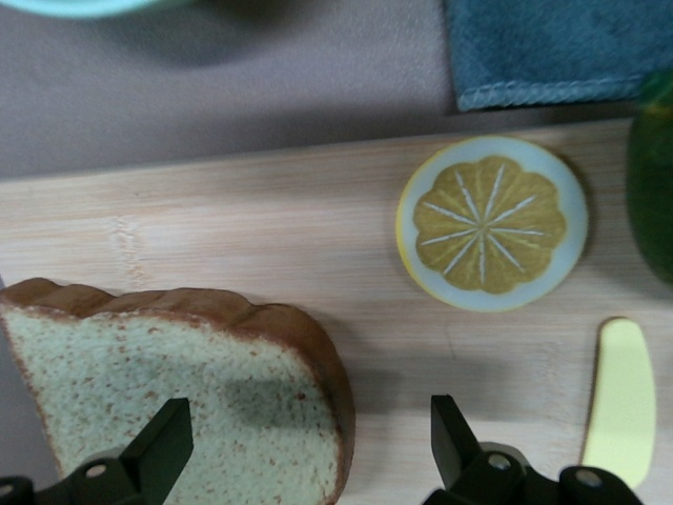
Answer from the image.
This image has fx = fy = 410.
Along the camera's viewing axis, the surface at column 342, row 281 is 15 cm out.
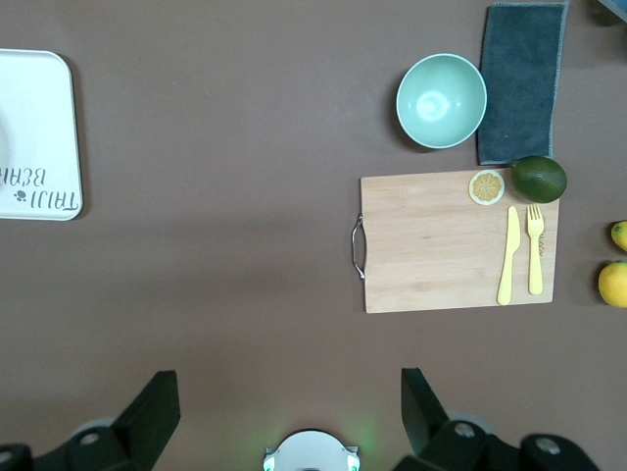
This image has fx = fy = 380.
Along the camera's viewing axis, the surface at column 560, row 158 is 62 cm out.
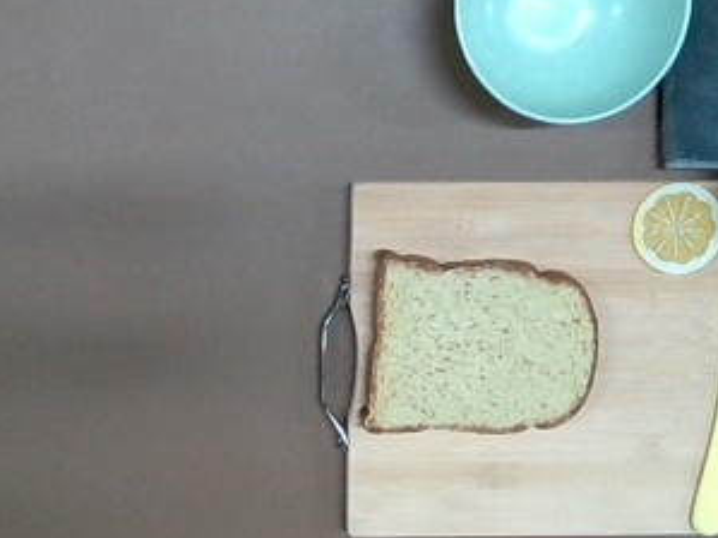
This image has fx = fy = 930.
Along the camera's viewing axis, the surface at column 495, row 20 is 56 cm out.
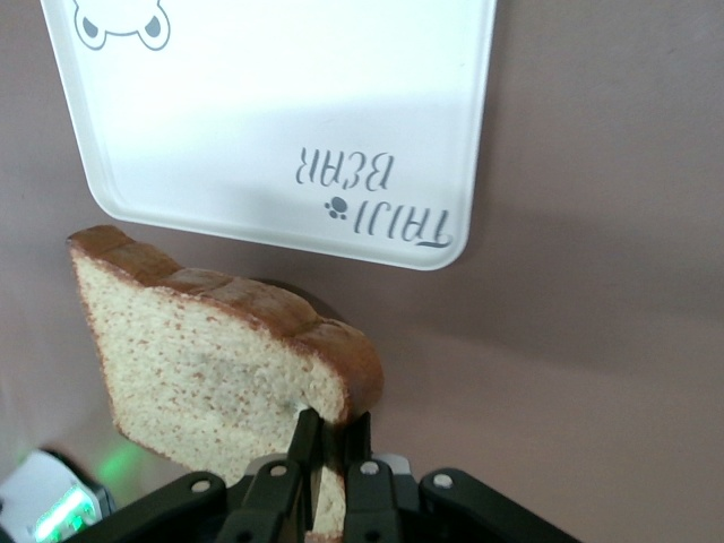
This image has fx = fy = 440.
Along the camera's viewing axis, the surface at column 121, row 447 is 66 cm out.
